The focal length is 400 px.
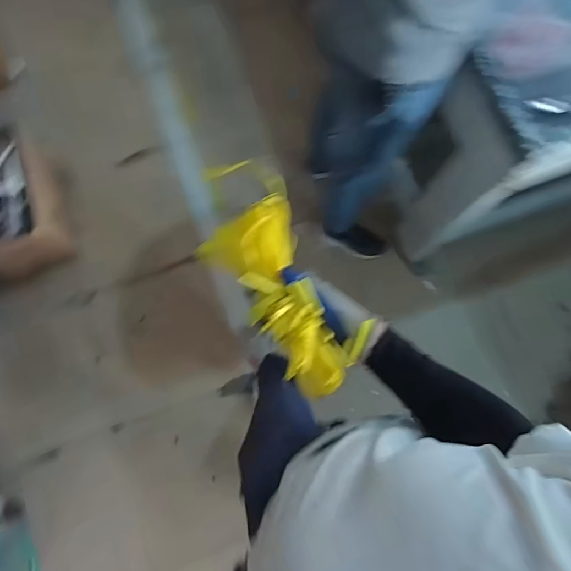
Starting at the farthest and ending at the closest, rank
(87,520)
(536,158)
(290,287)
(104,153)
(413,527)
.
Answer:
(104,153)
(87,520)
(536,158)
(290,287)
(413,527)

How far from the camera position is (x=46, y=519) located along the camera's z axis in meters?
1.143

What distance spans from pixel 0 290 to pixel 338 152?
109.6cm

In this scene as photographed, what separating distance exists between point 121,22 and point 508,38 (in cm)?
108.6

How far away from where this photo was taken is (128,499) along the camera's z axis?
3.953ft

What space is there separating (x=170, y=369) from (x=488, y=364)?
3.339 ft

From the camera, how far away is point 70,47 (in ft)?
3.810

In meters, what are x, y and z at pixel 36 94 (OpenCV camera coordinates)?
(-0.723, -0.554, 1.159)

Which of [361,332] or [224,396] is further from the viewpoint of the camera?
[224,396]

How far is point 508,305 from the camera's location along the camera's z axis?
4.150 feet

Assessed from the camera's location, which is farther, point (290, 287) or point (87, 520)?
point (87, 520)

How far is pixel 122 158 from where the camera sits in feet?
4.371

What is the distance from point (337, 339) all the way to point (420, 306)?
0.839m

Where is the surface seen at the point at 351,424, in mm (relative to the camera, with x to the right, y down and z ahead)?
(90, 190, 544)

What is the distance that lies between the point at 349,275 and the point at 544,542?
1.184m

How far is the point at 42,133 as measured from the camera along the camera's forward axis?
119.7 cm

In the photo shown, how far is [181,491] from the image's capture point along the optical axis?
1241 millimetres

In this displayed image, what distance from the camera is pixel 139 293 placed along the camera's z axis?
4.604 ft

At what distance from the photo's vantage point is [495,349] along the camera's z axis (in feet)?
4.103

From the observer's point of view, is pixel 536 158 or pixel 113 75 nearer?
pixel 536 158

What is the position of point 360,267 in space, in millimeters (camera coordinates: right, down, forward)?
(259, -64, 1386)

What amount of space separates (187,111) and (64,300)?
0.776m

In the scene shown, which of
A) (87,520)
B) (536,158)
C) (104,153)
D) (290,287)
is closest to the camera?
(290,287)
